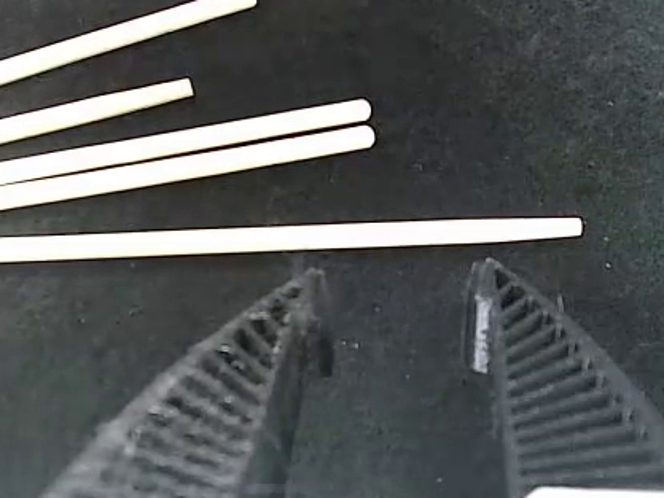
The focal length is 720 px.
Q: depth of the point at (481,37)
Answer in millimeters. Just the number.
A: 199
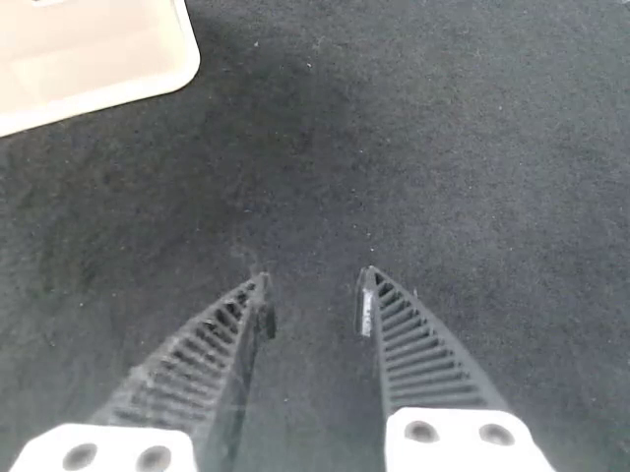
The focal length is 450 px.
Q: depth of the point at (95,265)
Answer in millimeters. Just the number.
A: 183
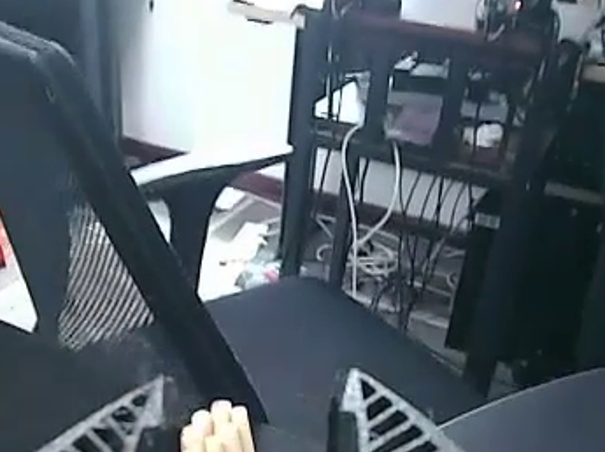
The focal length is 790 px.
Q: depth of the point at (18,347)
Answer in millimeters. Just the number.
A: 490
